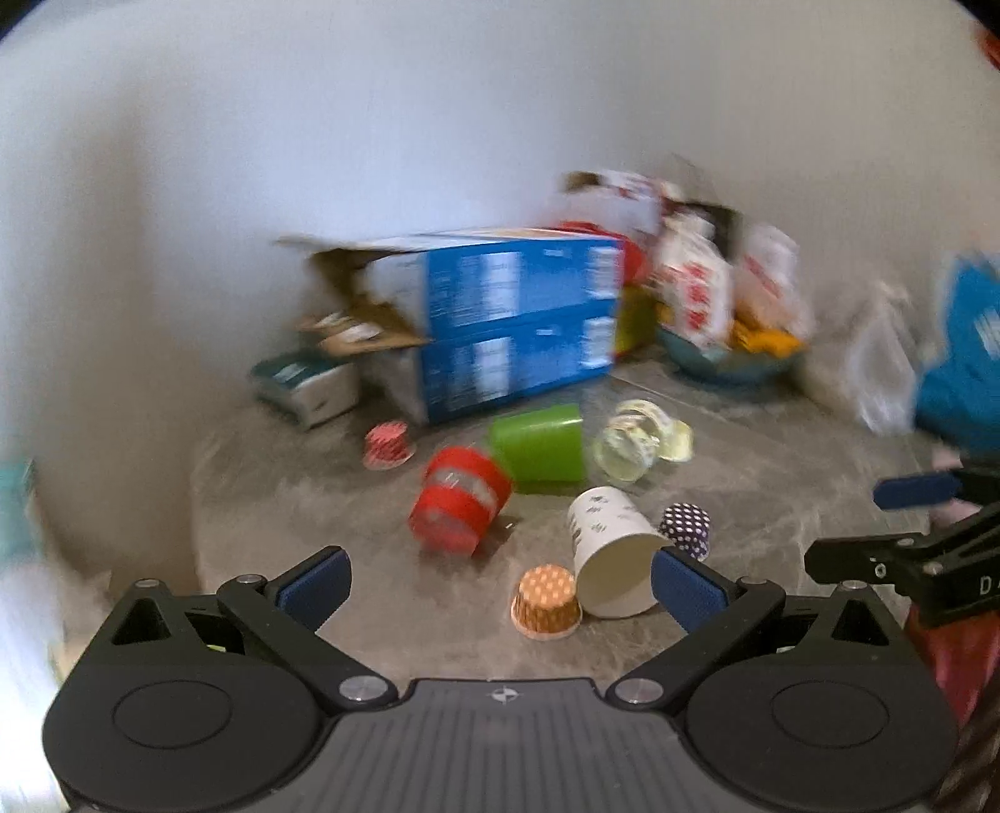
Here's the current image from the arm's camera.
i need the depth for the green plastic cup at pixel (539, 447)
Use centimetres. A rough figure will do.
about 41 cm
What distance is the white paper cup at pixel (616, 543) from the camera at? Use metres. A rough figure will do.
about 0.27 m
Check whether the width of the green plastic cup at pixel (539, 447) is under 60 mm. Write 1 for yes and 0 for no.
0
